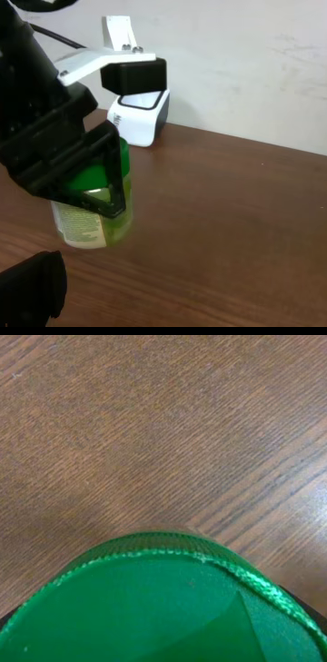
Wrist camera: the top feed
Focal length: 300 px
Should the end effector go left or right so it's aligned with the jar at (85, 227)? left
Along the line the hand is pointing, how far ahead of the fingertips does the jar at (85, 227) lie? 125 mm
